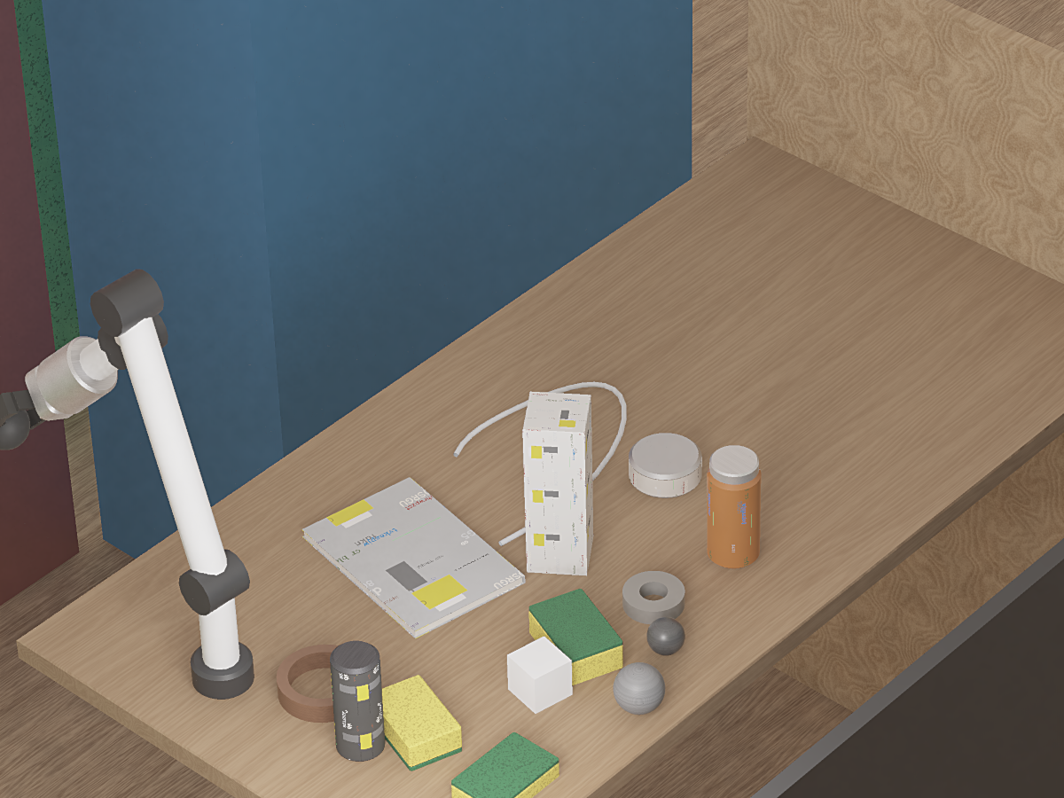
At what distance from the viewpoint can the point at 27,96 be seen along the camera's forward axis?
597.3 cm

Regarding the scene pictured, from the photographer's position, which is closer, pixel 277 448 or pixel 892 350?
pixel 892 350

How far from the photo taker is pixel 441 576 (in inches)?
182.12

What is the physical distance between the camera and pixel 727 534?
4605 mm

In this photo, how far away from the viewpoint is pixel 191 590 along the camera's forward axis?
441.1cm

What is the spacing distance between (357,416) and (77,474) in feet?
4.684

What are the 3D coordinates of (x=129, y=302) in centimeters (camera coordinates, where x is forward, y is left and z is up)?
(425.7, 41.8, 10.0)

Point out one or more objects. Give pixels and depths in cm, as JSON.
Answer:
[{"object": "sponge", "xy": [578, 634], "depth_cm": 450.2}]

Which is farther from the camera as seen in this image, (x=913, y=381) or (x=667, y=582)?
(x=913, y=381)

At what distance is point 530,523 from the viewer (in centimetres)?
460.0

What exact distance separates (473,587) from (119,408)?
1385 mm

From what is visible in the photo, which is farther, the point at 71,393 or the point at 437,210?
the point at 437,210

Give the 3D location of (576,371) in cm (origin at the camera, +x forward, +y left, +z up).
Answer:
(493.3, -5.4, 3.3)

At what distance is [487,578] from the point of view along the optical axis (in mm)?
4622

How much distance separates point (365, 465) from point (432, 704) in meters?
0.463

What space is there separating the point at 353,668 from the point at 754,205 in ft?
3.677

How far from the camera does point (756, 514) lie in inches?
181.26

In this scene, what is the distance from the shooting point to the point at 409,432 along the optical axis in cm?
485.0
